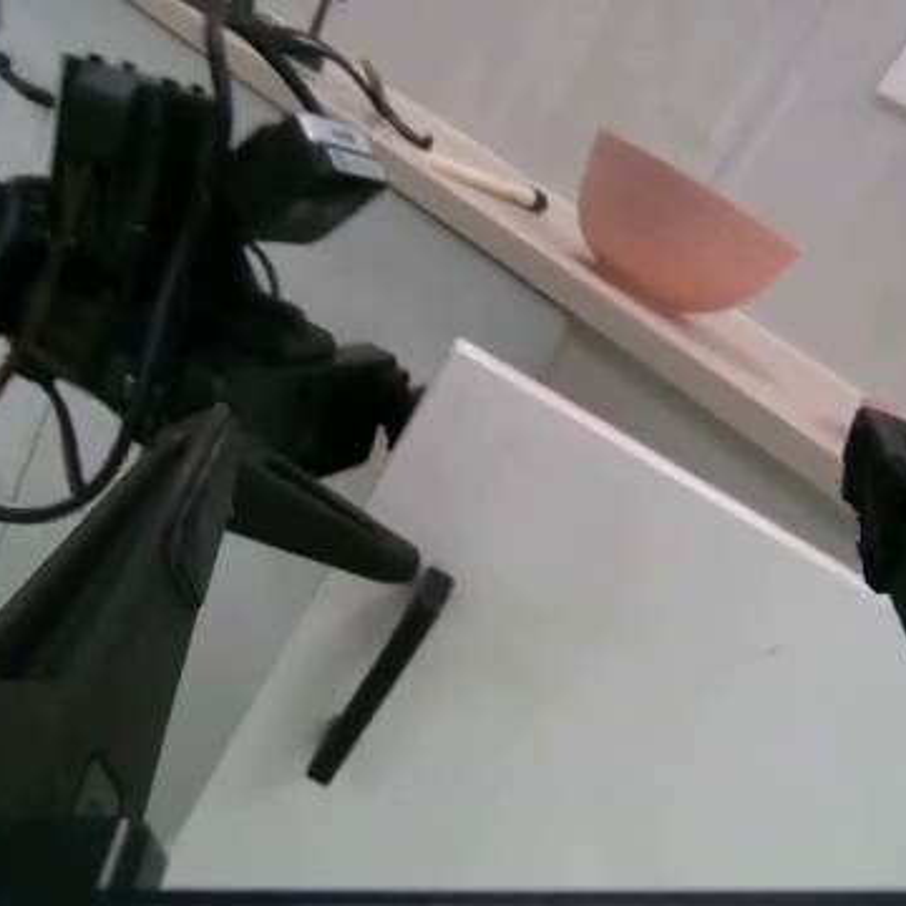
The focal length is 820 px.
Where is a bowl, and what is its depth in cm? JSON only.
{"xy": [690, 255], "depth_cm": 46.5}
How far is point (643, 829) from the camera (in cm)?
28.8
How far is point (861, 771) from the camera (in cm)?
27.5
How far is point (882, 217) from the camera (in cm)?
88.7
